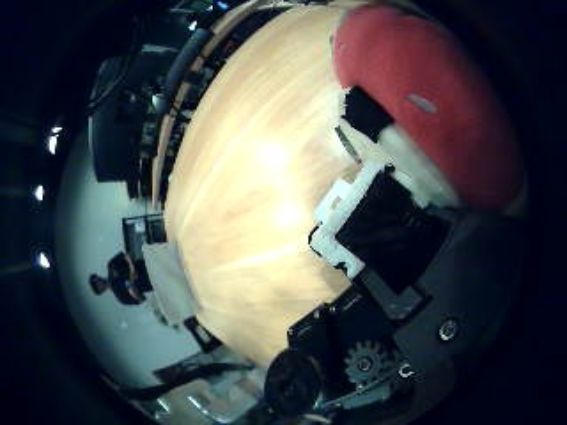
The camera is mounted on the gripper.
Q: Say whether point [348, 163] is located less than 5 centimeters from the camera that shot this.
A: no
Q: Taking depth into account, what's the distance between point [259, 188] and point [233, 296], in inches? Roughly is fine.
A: 9 inches
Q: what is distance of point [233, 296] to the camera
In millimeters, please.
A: 228 millimeters
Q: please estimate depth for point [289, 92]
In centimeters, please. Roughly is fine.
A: 12 centimeters
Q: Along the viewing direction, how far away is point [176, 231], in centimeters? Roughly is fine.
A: 47 centimeters
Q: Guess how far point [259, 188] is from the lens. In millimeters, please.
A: 154 millimeters
